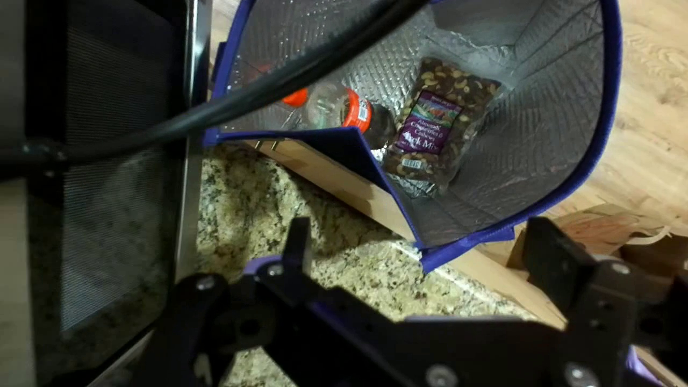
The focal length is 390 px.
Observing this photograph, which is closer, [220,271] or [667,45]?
[220,271]

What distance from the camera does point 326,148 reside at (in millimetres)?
432

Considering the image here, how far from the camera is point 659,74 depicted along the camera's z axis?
1.26 meters

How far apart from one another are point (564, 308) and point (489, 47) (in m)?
0.53

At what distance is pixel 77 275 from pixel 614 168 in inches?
58.99

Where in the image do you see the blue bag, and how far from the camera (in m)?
(611, 102), 0.278 m

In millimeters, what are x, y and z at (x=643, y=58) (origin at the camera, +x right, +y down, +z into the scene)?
(947, -433, 1263)

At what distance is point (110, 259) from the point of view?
337mm

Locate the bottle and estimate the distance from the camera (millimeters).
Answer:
(359, 112), 527 millimeters

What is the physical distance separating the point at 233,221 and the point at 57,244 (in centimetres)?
23.2

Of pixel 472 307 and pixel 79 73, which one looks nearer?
pixel 79 73

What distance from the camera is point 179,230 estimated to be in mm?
447

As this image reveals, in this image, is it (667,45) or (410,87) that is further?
(667,45)

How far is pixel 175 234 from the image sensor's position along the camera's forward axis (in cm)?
44.1

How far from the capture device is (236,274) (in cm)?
50.6

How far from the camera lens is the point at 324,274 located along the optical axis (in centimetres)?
49.6

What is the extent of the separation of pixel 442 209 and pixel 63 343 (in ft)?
1.23

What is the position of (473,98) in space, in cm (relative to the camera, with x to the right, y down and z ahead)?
(19.0, -14.5, 59.4)

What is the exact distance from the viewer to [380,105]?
23.99 inches
